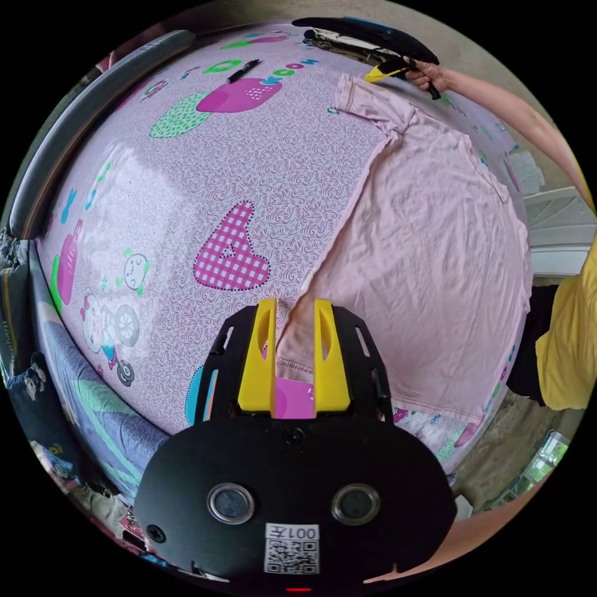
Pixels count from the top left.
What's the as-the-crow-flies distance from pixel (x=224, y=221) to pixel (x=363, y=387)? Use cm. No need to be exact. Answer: 22 centimetres
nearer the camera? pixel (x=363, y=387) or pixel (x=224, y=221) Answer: pixel (x=363, y=387)
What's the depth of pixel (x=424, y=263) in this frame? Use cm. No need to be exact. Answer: 22 centimetres
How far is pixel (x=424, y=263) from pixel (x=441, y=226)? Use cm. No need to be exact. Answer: 8 centimetres
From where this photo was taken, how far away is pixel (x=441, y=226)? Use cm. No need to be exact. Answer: 21 centimetres
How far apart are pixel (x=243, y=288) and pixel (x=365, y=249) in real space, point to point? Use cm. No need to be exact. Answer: 16 centimetres
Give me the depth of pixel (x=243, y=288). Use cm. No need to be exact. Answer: 20 centimetres
